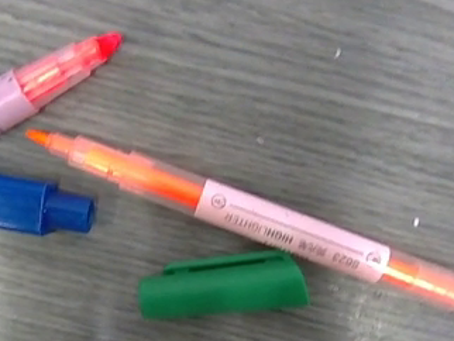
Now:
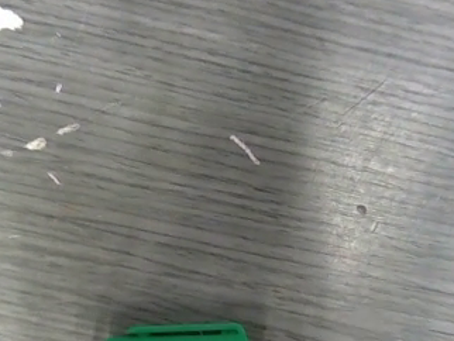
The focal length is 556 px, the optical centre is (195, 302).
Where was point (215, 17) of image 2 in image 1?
out of view
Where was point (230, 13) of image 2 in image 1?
out of view
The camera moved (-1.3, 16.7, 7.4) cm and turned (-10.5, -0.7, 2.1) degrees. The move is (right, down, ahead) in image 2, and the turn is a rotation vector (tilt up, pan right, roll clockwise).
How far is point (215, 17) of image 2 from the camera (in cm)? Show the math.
Same point in image 1: out of view, so can't triangulate
Estimated depth ≈ 12.5 cm
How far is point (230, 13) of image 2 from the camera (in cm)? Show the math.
Same point in image 1: out of view, so can't triangulate
Estimated depth ≈ 12.5 cm
